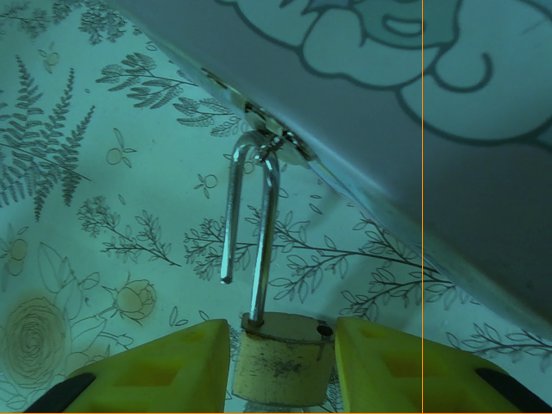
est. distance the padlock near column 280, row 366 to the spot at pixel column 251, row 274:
4 centimeters
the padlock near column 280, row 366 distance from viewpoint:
9 centimeters
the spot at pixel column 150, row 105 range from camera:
15 centimeters
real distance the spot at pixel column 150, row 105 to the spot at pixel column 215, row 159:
4 centimeters
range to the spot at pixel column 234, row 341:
12 centimeters
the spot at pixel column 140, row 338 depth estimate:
13 centimeters
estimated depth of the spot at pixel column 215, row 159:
14 centimeters
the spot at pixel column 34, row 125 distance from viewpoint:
17 centimeters
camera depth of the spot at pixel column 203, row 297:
13 centimeters
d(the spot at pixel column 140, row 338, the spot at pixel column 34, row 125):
12 centimeters
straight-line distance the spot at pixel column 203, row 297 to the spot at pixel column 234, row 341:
2 centimeters
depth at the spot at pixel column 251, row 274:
13 centimeters
